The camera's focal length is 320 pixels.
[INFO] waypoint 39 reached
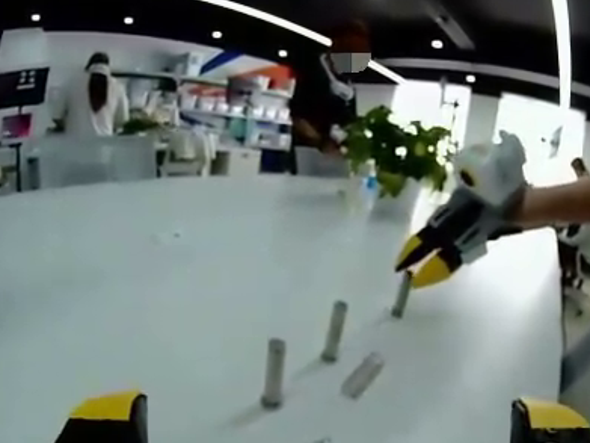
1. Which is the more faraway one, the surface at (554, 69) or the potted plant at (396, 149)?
The surface at (554, 69).
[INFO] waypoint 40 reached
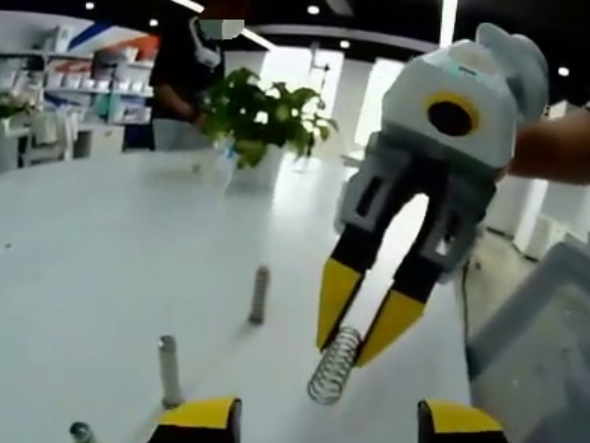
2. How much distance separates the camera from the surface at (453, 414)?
8.2 cm.
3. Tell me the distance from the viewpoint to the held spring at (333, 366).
14.8 cm.
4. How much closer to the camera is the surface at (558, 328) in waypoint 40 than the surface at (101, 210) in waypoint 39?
42.3 cm.
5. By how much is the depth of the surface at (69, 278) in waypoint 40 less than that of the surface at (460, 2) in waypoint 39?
245.9 cm.
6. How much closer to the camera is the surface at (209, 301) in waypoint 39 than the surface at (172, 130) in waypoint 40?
99.1 cm.
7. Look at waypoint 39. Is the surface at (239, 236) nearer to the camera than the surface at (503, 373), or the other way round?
The surface at (503, 373).
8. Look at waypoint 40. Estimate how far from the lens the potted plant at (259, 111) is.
81.0 cm.
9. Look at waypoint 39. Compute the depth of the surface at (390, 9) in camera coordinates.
347.5 cm.
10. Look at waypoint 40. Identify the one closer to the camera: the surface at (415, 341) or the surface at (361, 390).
The surface at (361, 390).
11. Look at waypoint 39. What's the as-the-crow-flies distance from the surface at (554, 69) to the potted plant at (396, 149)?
448.8 cm.
